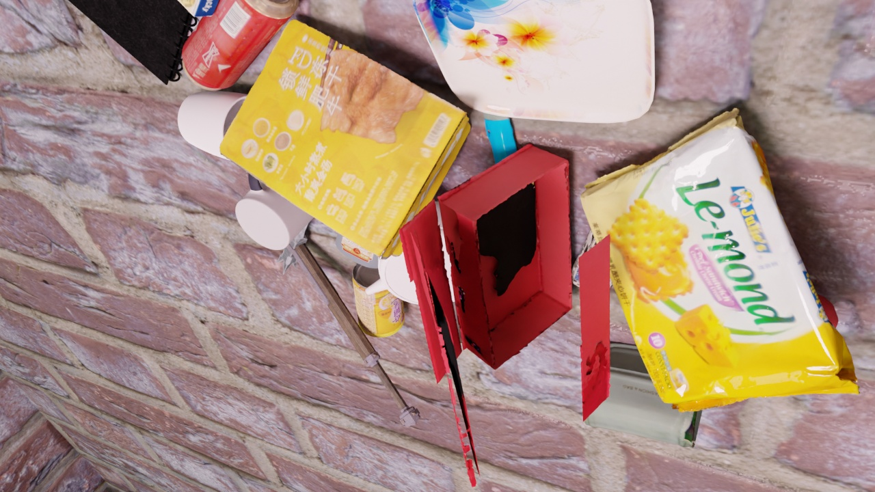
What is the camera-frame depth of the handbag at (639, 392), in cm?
72.5
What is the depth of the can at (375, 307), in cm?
86.6
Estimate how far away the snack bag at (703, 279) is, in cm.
55.1
